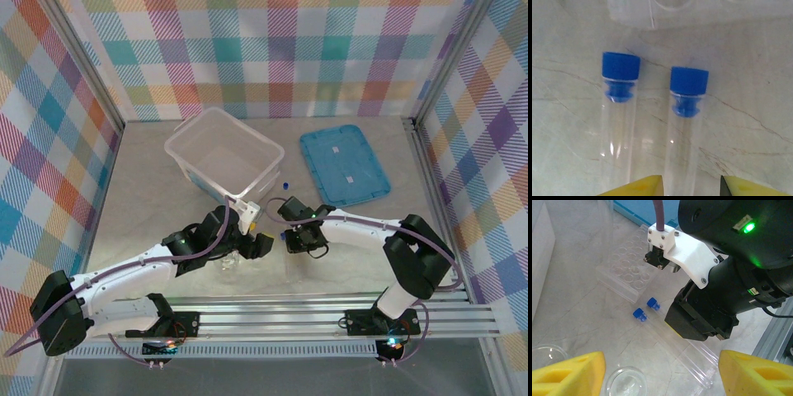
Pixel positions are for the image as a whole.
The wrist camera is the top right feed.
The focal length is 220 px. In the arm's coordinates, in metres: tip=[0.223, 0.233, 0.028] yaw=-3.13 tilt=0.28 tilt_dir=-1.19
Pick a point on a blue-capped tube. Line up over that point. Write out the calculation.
Blue-capped tube: pixel (686, 136)
Spot straight below the gripper: (695, 167)
Error right in the picture ≈ -0.004 m
Error up in the picture ≈ 0.016 m
Picture right, in the arm's axes = (cos(yaw), sin(yaw)) = (cos(-3.13), sin(-3.13)) = (-1.000, -0.012)
Picture up, in the arm's axes = (-sin(yaw), cos(yaw)) = (0.012, -1.000)
Move = error right × picture right + error up × picture up = -0.004 × (-1.000, -0.012) + 0.016 × (0.012, -1.000) = (0.004, -0.016) m
Goal = tip + move = (0.223, 0.233) + (0.004, -0.016) = (0.227, 0.217) m
Distance to move = √(0.004² + (-0.016)²) = 0.016 m
Lined up to begin with (within 0.02 m)? 0.016 < 0.02, so yes
